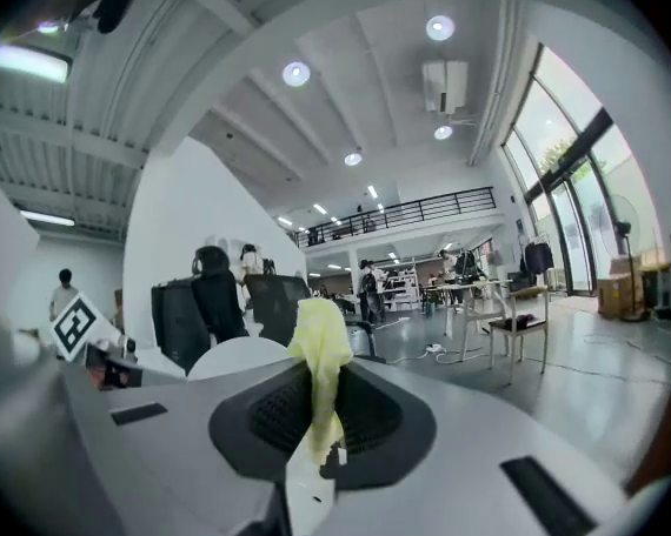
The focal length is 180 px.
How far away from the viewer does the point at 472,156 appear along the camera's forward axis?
168.09 inches

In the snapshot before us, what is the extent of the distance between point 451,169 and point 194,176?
679.6cm

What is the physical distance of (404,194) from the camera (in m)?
5.492

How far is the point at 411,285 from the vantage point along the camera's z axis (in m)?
5.303

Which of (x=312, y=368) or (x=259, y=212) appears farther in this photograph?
(x=259, y=212)

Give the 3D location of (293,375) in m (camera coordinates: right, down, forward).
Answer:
(-0.020, 0.052, 0.077)

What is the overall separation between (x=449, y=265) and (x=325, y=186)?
485.9 centimetres

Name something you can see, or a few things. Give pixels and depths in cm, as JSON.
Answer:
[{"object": "cloth", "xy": [319, 367], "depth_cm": 8.5}]

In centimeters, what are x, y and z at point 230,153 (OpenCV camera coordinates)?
(-325.7, -359.6, 446.9)

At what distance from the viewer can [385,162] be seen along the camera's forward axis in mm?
5466

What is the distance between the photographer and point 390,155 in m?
5.357

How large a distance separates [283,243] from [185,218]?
7.708 feet

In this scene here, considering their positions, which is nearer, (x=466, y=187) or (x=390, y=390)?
(x=390, y=390)

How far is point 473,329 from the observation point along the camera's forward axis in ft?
7.367

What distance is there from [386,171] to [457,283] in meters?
5.127

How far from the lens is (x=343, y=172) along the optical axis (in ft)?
19.487

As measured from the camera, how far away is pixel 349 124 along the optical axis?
4.293 meters
